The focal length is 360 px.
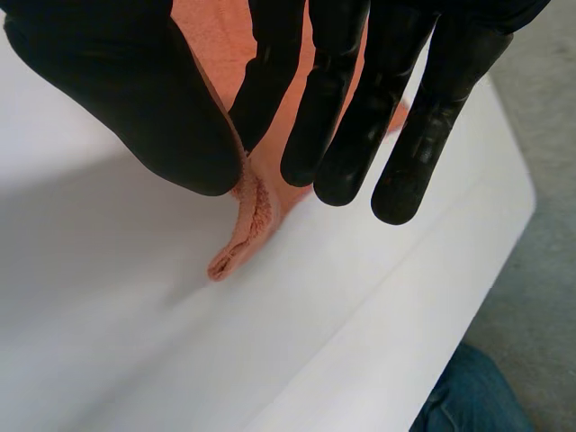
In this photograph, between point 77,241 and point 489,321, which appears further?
point 489,321

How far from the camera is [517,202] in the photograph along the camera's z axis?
598 millimetres

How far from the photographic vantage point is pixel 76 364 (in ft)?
0.627

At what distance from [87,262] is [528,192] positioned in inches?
28.20

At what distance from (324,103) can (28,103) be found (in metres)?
0.168

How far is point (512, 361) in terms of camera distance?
852 mm

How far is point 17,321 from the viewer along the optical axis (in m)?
0.179

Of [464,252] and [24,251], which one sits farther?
[464,252]

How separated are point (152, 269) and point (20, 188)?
0.083 metres

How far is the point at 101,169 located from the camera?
0.211 m

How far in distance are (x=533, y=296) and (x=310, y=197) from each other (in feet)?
2.314

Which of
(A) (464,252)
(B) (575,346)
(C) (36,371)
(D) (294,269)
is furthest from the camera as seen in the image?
(B) (575,346)

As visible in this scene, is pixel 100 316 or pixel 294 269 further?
pixel 294 269

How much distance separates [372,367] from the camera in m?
0.320

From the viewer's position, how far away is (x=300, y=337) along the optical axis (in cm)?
27.8

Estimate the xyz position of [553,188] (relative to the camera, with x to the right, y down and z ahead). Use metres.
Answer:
(0.494, -0.045, 0.646)

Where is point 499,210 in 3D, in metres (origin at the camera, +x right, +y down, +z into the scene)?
(0.330, -0.004, 0.542)

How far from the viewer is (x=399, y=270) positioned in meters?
0.364

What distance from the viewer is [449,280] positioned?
41.9cm

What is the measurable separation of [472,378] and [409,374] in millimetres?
251

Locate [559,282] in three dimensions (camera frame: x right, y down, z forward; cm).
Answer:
(55.2, 13.9, 70.6)

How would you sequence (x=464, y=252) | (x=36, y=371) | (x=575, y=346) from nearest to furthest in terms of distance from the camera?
(x=36, y=371) < (x=464, y=252) < (x=575, y=346)

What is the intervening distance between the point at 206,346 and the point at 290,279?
81 millimetres
